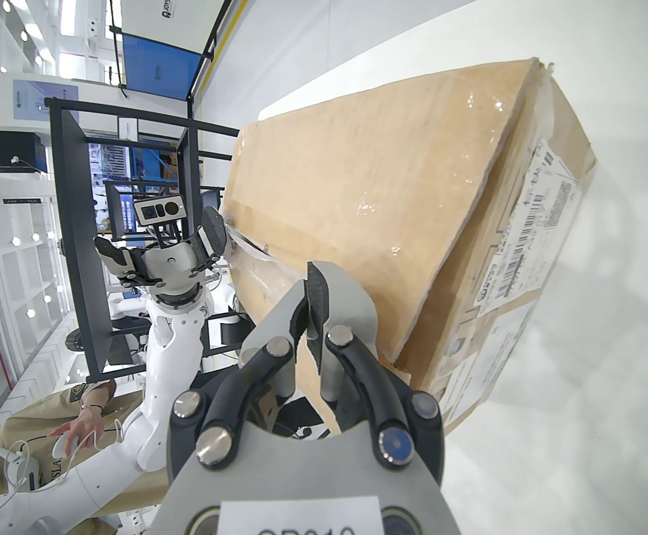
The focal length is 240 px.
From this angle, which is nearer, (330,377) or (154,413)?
(330,377)

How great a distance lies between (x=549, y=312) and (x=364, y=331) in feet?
0.672

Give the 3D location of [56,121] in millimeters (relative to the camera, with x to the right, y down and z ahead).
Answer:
(-613, -339, 541)

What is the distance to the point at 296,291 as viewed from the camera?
112 mm

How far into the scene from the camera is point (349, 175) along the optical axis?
0.142 meters

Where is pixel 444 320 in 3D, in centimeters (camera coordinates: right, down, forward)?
(5.8, 2.6, 10.8)

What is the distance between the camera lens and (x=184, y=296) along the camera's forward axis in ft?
1.137

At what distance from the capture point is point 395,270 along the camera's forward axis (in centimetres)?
11.6

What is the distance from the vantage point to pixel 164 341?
0.408 m

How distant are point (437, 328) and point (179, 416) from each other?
0.104 m

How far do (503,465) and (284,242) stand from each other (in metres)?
0.302

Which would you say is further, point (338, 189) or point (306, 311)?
point (338, 189)

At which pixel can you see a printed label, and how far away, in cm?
(527, 242), 12.5 cm

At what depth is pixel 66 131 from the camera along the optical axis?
0.585 meters

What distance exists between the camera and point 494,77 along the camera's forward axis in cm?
8.2

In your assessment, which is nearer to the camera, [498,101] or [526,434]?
[498,101]

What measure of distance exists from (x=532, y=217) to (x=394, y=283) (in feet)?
0.258

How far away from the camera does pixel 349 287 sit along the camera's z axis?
0.098 metres
